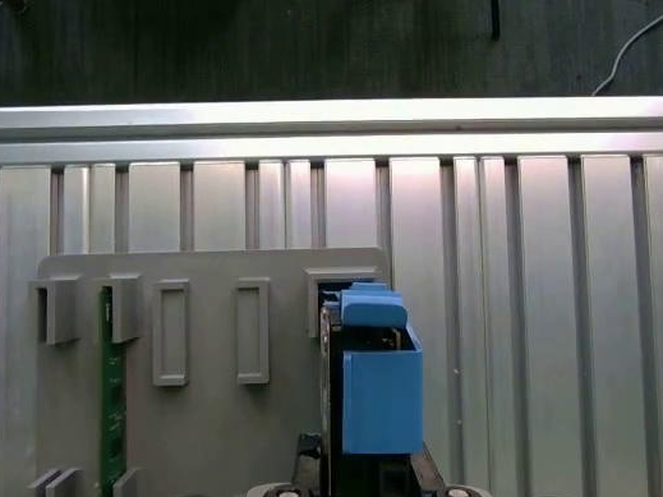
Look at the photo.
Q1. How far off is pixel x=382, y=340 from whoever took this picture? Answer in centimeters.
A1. It's 13.8 centimeters away.

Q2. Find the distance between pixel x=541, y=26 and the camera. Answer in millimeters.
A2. Maybe 1183 millimeters.

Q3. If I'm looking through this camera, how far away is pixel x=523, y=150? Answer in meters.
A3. Somewhere near 0.311 meters.

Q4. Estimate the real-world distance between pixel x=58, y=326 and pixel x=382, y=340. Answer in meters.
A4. Around 0.213 meters.

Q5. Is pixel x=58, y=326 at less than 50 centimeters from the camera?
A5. Yep.

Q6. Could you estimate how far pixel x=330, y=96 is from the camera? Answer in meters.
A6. I'd estimate 1.156 meters.

